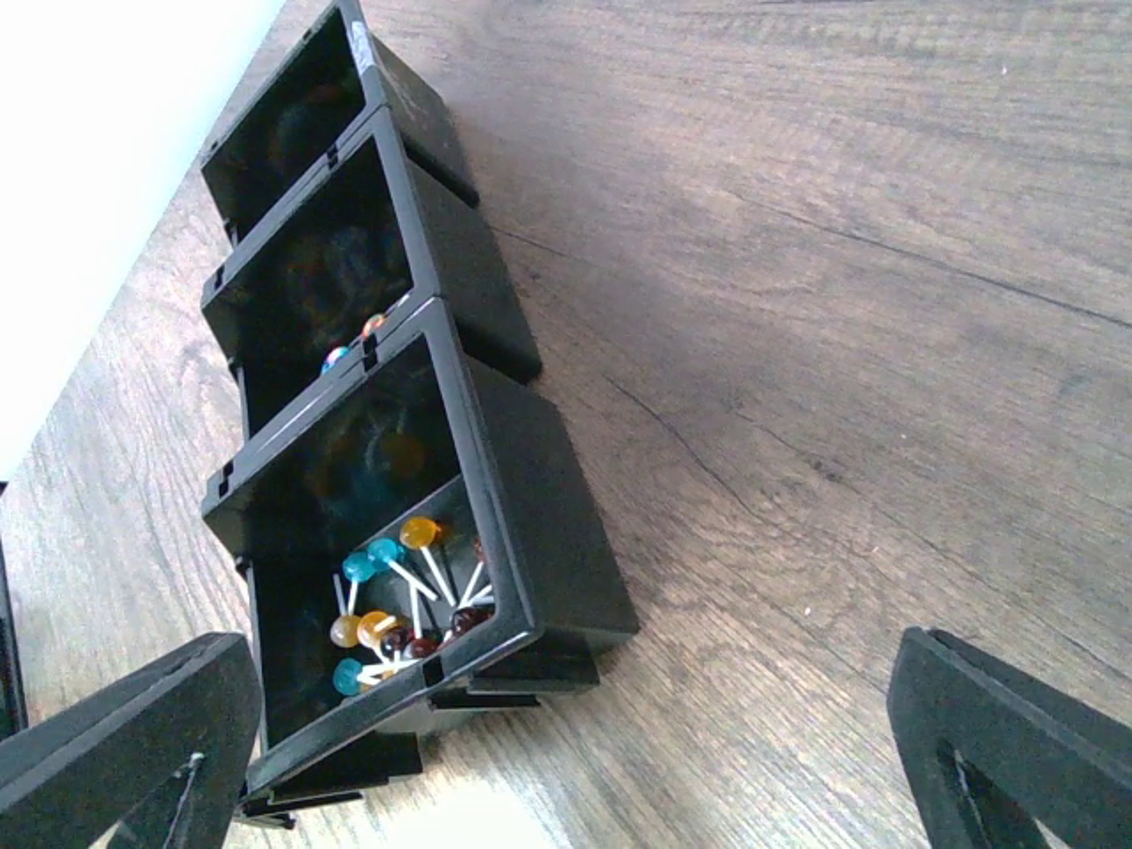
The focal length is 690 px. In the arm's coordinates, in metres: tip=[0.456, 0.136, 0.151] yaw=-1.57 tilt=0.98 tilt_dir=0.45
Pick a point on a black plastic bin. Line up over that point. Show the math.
Black plastic bin: pixel (321, 485)
Going straight down, the gripper lands at: (827, 700)
Gap right in the picture: about -0.179 m
Gap up in the picture: about 0.083 m
Picture right, in the arm's axes = (cos(yaw), sin(yaw)) = (cos(-1.57), sin(-1.57)) = (0.001, -1.000)
Picture up, in the arm's axes = (-sin(yaw), cos(yaw)) = (1.000, 0.001)
Move = gap right * picture right + gap up * picture up = -0.179 * (0.001, -1.000) + 0.083 * (1.000, 0.001) = (0.083, 0.179) m
Goal = tip + move = (0.456, 0.136) + (0.083, 0.179) = (0.539, 0.315) m
Distance to move = sqrt(0.083^2 + 0.179^2) = 0.197 m
Already lined up (within 0.02 m)? 0.197 >= 0.02, so no
